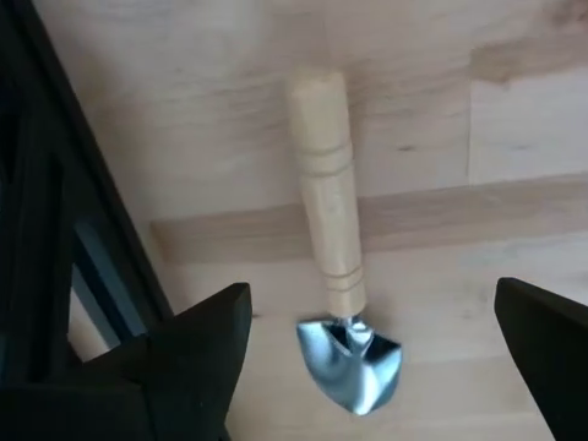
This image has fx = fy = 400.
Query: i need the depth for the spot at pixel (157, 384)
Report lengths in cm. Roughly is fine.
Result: 6 cm
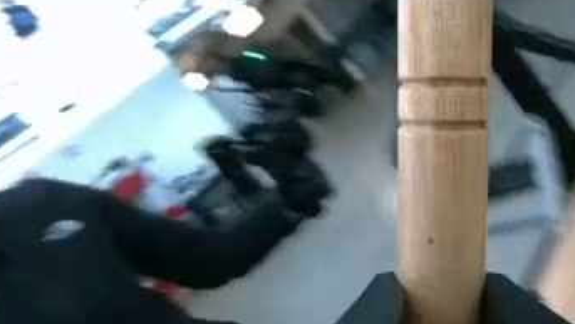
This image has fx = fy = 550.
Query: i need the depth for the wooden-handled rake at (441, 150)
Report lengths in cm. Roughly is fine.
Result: 9 cm
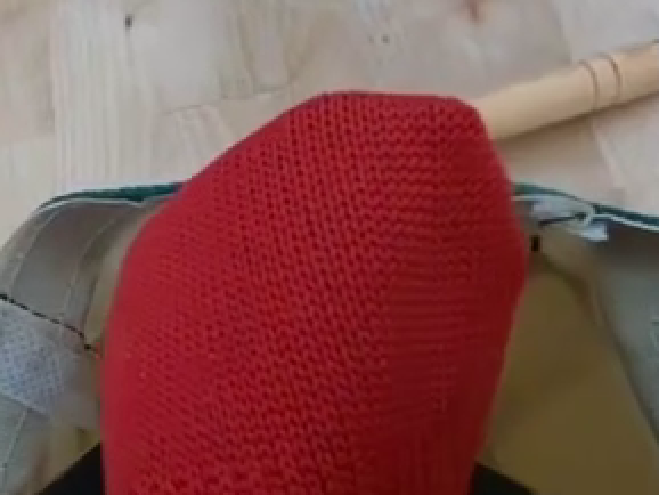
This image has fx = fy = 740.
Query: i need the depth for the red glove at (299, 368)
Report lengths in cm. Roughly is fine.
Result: 7 cm
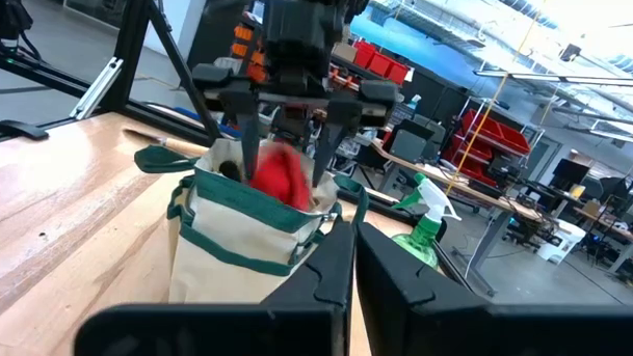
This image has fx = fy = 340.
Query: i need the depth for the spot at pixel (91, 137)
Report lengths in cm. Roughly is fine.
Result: 55 cm
